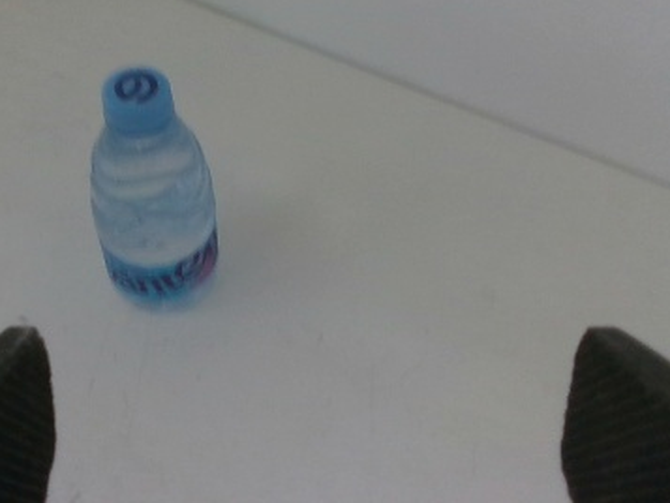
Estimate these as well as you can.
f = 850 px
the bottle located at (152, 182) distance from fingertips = 29.3 cm
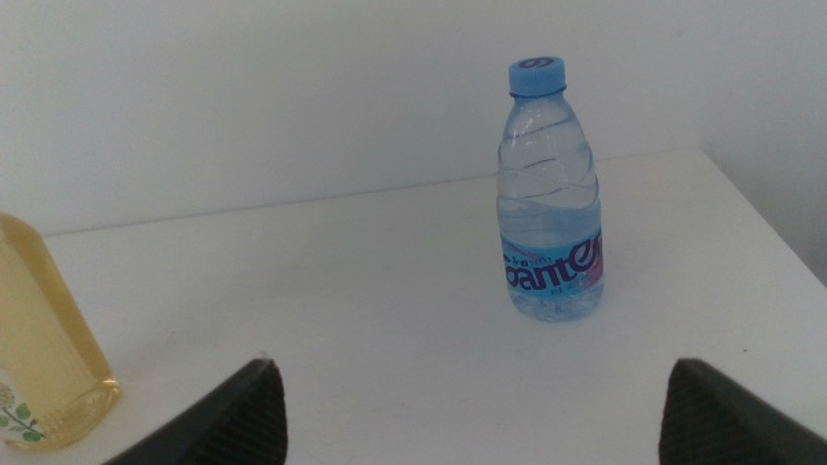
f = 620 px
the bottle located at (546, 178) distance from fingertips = 26.4 cm
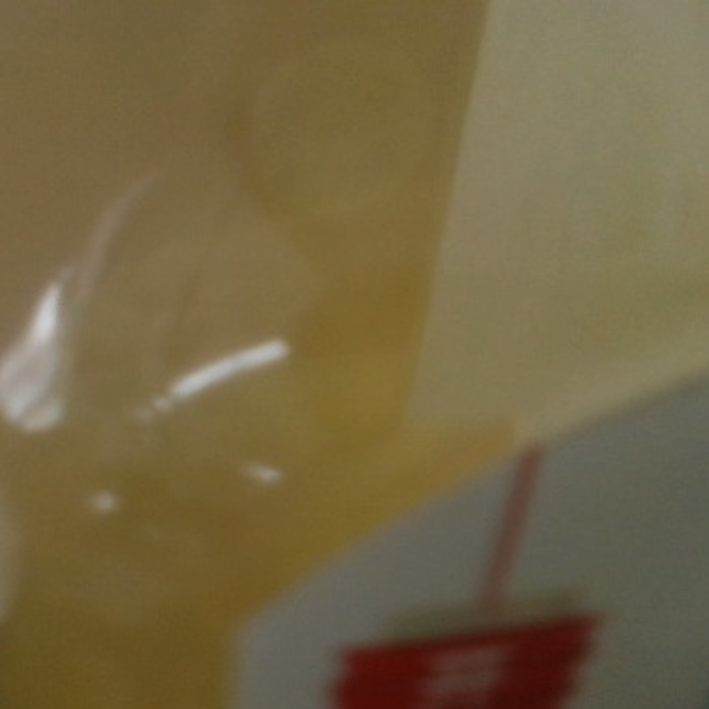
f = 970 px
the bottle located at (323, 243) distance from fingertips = 23.0 cm
